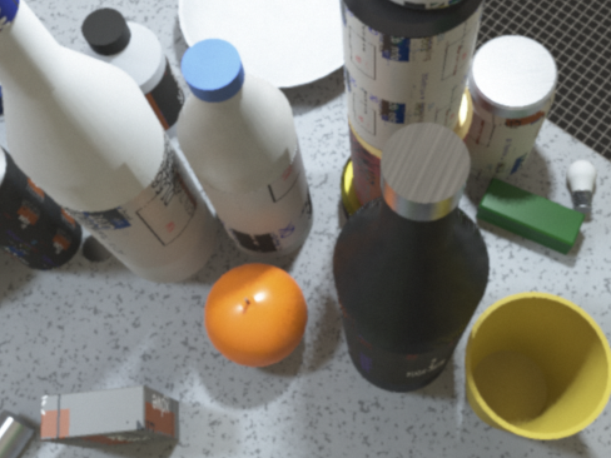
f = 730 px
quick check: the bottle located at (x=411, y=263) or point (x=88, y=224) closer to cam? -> bottle located at (x=411, y=263)
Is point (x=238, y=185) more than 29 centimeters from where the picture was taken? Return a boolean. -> True
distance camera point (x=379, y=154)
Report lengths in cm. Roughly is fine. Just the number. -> 42
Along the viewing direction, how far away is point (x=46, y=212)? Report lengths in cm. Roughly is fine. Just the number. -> 51
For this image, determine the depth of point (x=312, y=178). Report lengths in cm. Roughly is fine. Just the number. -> 58
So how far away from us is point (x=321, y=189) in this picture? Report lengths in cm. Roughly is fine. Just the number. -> 57
